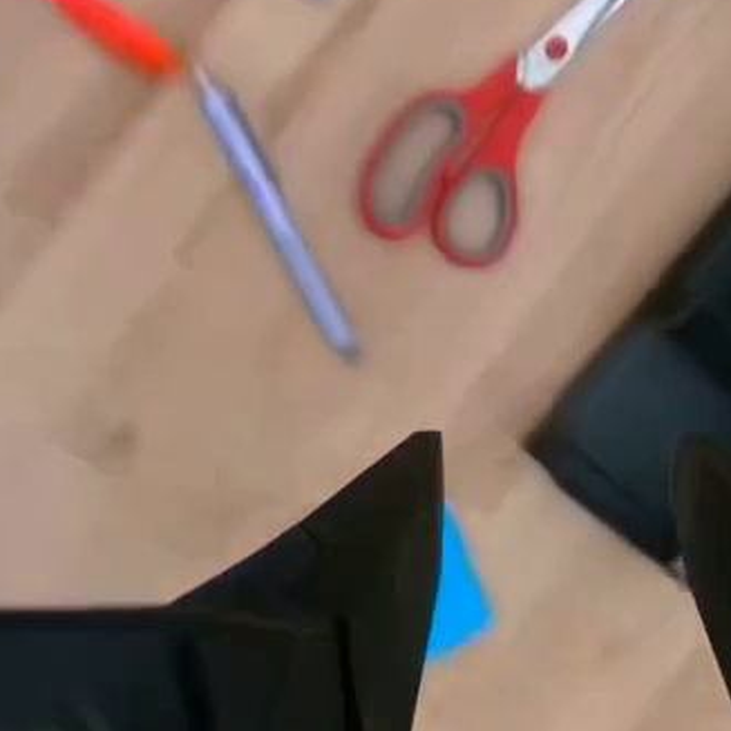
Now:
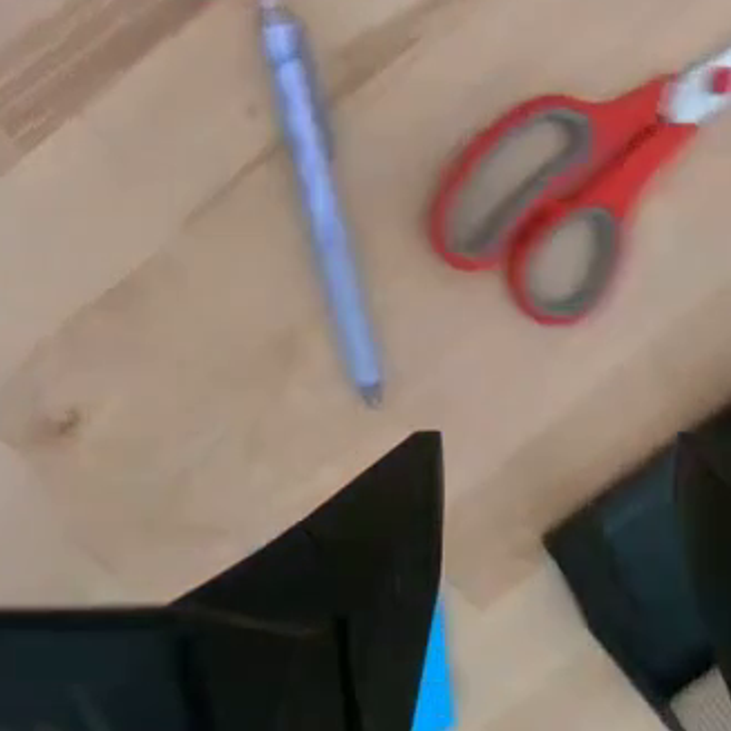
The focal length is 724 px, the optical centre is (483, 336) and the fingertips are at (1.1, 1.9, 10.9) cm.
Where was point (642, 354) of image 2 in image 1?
[560, 278]
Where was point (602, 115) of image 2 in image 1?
[470, 98]
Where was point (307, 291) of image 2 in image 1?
[282, 285]
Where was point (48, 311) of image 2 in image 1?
[92, 351]
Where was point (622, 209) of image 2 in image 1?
[508, 166]
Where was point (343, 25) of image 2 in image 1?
[260, 83]
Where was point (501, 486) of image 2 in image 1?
[474, 409]
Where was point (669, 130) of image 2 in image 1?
[526, 97]
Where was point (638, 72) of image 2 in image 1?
[489, 59]
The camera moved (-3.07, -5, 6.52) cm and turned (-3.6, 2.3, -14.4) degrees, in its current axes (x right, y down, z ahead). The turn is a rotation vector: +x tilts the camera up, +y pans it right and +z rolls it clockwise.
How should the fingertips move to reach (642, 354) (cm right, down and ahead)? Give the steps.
Match in image 1: (560, 278)
Lens distortion: small
Without the rotation = (560, 278) rotated by (3.6, -2.3, 14.4) degrees = (549, 250)
Shift in y = 250 - 354 = -104 px
Pixels from centre = 250 - 336 = -86 px
Depth = (focal length × move down - pixels from centre × move ahead) / shift = (724 × (-5) - (-86) × 6.52) / (-104) = (-3620 - (-560.72)) / (-104) = -3059.28 / (-104) = 29.4 cm
Right of the camera = (x - centre x) × depth / focal length = (642 - 483) × 29.4 / 724 = 6.5 cm
Down from the camera = (y - centre y) × depth / focal length = (354 - 336) × 29.4 / 724 = 0.7 cm
Offset = (right, down, depth) - fingertips = (6.5, 0.7, 29.4) - (1.1, 1.9, 10.9) = (5.4, -1.2, 18.5) cm
Between the fingers? no
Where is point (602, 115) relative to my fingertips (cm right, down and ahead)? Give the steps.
Match in image 1: (470, 98)
Lens distortion: small
Without the rotation = (470, 98) rotated by (3.6, -2.3, 14.4) degrees = (507, 48)
Shift in x = 507 - 602 = -95 px
Pixels from centre = 507 - 483 = 24 px
Depth = (focal length × move right - pixels from centre × move ahead) / shift = (724 × (-3.07) - 24 × 6.52) / (-95) = (-2222.68 - 156.48) / (-95) = -2379.16 / (-95) = 25.0 cm
Right of the camera = (x - centre x) × depth / focal length = (602 - 483) × 25.0 / 724 = 4.1 cm
Down from the camera = (y - centre y) × depth / focal length = (115 - 336) × 25.0 / 724 = -7.6 cm
Offset = (right, down, depth) - fingertips = (4.1, -7.6, 25.0) - (1.1, 1.9, 10.9) = (3.0, -9.5, 14.1) cm
Between the fingers? no
